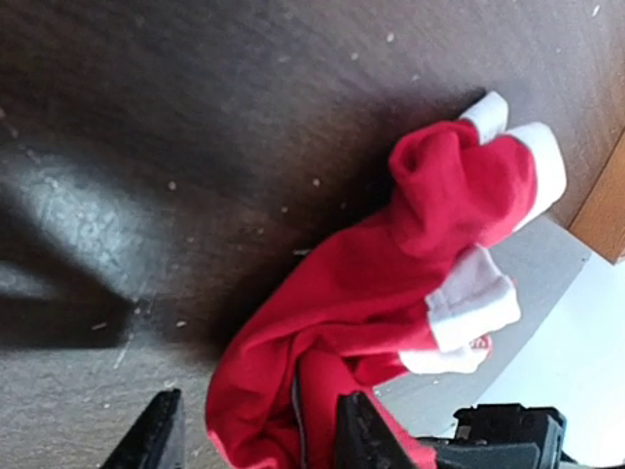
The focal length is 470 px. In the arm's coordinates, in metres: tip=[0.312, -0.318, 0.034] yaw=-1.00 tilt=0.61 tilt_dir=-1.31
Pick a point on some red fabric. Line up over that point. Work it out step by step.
Red fabric: pixel (349, 309)
Where the gripper would land: (218, 358)
Offset right in the picture: about 0.032 m
Offset up in the picture: about 0.006 m
Picture right, in the arm's axes = (cos(yaw), sin(yaw)) = (cos(-1.00), sin(-1.00)) = (0.540, -0.841)
Picture up, in the arm's axes = (-sin(yaw), cos(yaw)) = (0.841, 0.540)
Move = offset right * picture right + offset up * picture up = 0.032 * (0.540, -0.841) + 0.006 * (0.841, 0.540) = (0.022, -0.024) m
Goal = tip + move = (0.312, -0.318) + (0.022, -0.024) = (0.334, -0.342) m
Length of the move = sqrt(0.022^2 + (-0.024)^2) = 0.033 m
Lined up already (within 0.02 m)? 0.033 >= 0.02, so no
